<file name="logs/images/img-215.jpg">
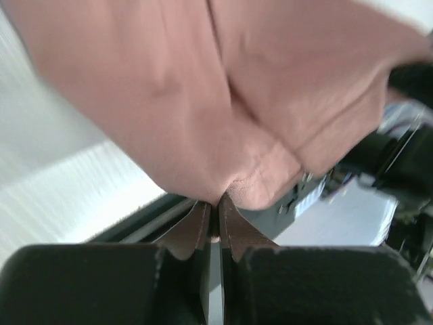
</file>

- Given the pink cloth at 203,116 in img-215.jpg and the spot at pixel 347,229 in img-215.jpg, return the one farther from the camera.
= spot at pixel 347,229 in img-215.jpg
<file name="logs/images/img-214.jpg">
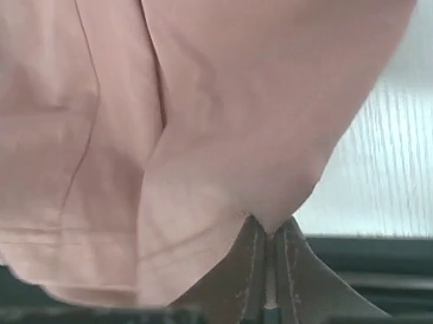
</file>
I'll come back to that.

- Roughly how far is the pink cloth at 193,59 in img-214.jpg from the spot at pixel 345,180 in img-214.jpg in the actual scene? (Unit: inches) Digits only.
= 3.9
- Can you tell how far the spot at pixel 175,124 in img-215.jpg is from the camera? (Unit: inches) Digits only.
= 6.6
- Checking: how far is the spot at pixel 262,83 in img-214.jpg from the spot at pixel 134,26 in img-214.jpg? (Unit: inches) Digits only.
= 3.0
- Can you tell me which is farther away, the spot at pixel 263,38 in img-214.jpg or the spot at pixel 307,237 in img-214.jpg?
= spot at pixel 307,237 in img-214.jpg
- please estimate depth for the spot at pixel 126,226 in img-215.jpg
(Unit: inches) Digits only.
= 8.5
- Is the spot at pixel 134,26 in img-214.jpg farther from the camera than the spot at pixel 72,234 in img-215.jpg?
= Yes.
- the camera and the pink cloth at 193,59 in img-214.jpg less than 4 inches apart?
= No.
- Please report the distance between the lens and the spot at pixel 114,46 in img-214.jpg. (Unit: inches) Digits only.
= 9.6
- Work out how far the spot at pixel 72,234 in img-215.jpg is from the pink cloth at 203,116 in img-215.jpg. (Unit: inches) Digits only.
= 5.0
